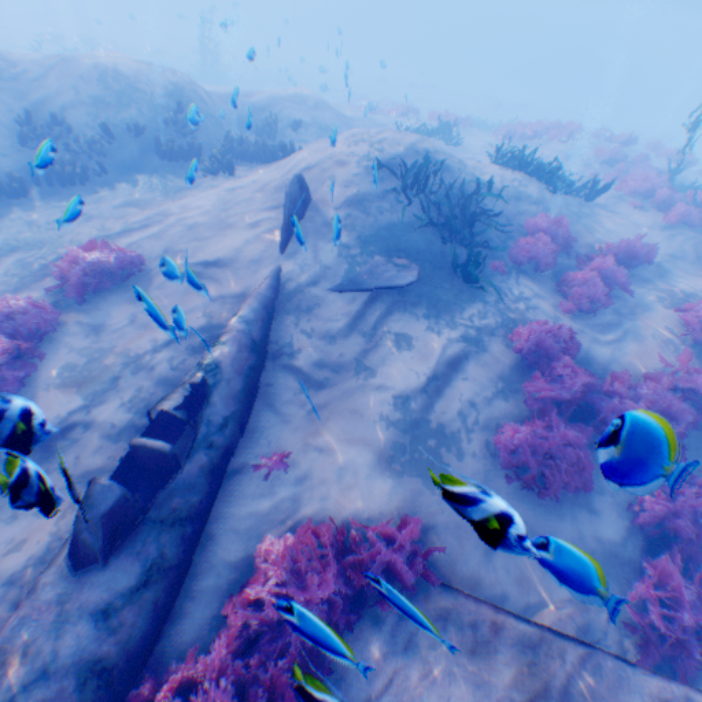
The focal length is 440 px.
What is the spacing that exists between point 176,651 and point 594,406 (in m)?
6.88

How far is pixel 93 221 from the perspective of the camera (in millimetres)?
10183

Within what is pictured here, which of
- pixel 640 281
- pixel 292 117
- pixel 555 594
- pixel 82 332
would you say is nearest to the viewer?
pixel 555 594

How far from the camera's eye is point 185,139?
1363cm

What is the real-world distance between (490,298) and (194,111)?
282 inches

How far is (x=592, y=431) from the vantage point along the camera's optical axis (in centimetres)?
726

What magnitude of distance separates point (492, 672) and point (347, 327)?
507cm

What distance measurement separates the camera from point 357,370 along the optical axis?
7.35 metres

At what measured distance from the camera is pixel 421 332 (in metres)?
7.84

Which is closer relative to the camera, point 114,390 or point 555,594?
point 555,594

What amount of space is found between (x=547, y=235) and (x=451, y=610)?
8651mm

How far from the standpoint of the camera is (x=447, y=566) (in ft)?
19.5

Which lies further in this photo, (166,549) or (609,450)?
(166,549)

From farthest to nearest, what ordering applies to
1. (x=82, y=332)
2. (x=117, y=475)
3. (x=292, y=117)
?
(x=292, y=117) → (x=82, y=332) → (x=117, y=475)

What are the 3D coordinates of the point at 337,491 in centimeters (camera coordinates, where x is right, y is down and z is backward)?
(-16, 191, -623)

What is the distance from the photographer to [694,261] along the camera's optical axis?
37.3 ft

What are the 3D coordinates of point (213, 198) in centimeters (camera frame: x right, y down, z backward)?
(-343, -387, -1097)

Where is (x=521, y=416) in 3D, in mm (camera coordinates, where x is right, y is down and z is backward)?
(2876, 1070, -7295)

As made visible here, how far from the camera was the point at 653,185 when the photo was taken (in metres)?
15.0

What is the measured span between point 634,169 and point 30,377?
22675 millimetres

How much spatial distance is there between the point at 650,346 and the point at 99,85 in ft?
53.2

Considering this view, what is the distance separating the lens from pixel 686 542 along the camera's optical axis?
6.42 meters

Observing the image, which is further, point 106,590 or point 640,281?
point 640,281
